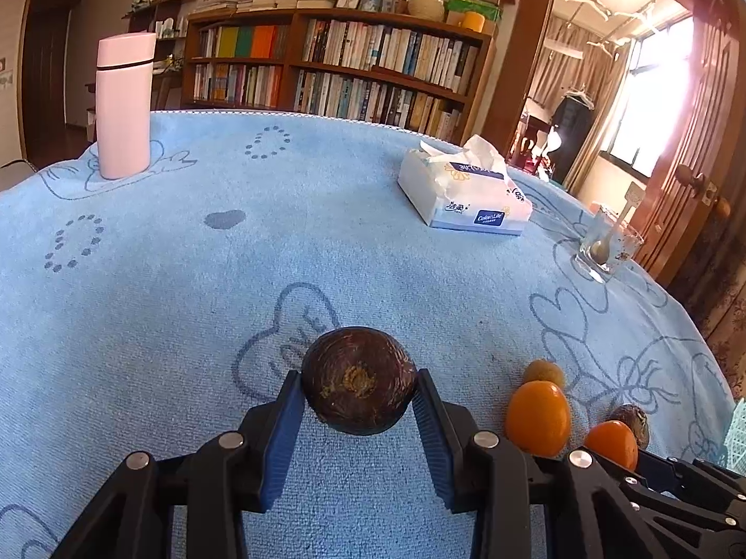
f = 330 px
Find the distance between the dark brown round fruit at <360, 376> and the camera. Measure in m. About 0.107 metres.
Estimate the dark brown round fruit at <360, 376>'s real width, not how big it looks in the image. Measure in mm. About 40 millimetres.
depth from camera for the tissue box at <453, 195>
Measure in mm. About 270 millimetres.
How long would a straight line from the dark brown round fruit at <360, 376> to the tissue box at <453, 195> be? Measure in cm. About 21.6 centimetres.
